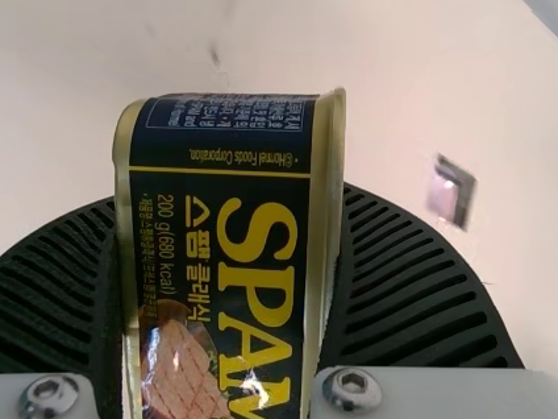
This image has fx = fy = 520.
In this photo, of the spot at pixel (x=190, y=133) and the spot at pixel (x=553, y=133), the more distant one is the spot at pixel (x=553, y=133).
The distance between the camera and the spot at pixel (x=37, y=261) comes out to 10 cm.
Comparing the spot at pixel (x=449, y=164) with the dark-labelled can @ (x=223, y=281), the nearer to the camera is the dark-labelled can @ (x=223, y=281).
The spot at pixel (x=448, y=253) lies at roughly 10 cm from the camera.
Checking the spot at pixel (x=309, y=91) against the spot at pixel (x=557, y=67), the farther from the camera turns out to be the spot at pixel (x=557, y=67).
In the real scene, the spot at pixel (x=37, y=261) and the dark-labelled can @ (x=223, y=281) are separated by 4 cm, point to point.
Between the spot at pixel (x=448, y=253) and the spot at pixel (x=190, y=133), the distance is 6 cm.
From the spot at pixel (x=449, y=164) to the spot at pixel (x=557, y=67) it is 22 cm.
